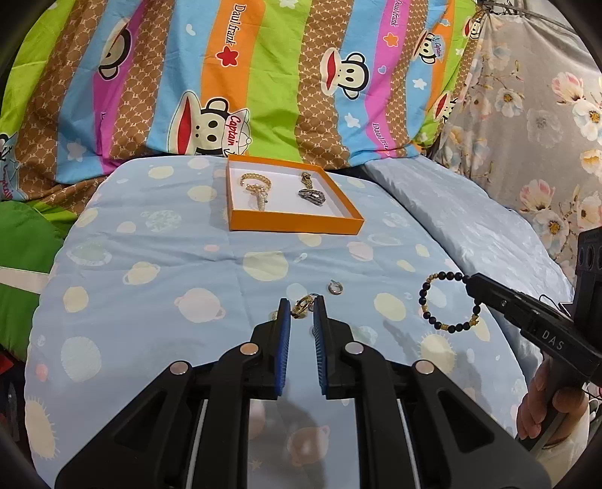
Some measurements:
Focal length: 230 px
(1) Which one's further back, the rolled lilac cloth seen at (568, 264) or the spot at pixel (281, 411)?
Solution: Not in frame.
(2) Can the camera see the striped cartoon-monkey cloth right now? Write 1 for yes and 0 for no.
Solution: 1
(3) Is the distance from the camera to the orange box seen at (294, 224) greater than the distance to the spot at pixel (470, 98)? Write 1 for yes and 0 for no.
Solution: 0
(4) Ranking the spot at pixel (251, 153) and the bed seen at (158, 271) by distance from the camera, which comes out farther?
Solution: The spot at pixel (251, 153).
